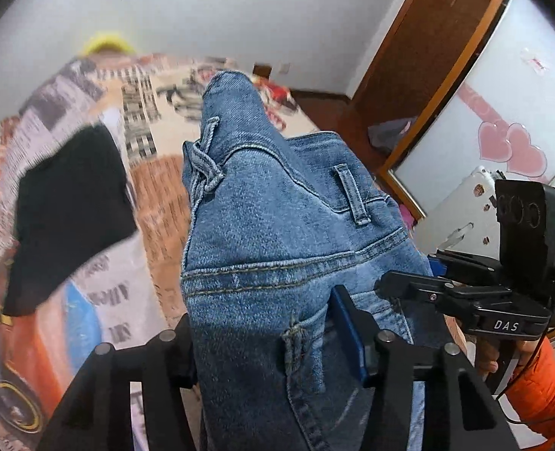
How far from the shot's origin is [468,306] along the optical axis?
0.319 feet

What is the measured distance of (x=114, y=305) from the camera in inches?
6.27

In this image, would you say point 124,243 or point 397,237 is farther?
point 124,243

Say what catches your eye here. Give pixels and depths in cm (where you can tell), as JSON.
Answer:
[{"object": "newspaper-print cover", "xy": [139, 199], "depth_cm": 22.5}, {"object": "black garment", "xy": [67, 214]}]

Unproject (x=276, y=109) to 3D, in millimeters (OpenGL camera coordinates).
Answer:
(-2, 239, -436)

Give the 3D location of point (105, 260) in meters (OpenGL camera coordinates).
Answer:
(-0.165, -0.033, -0.176)

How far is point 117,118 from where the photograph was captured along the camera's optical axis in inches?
12.64

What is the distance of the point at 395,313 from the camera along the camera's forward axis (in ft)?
0.450

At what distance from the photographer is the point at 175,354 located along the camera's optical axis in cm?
6.4

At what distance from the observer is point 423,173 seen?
1.149 m

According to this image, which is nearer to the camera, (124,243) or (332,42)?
(124,243)

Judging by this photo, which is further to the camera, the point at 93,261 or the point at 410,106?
the point at 410,106

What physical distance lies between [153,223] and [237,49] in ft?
4.921

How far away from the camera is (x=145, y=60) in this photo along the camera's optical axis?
40.5 cm

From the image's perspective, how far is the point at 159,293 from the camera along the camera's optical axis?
176 millimetres

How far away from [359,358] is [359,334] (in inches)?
0.42

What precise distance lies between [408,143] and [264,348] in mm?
1411

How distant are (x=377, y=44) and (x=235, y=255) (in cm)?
239.6
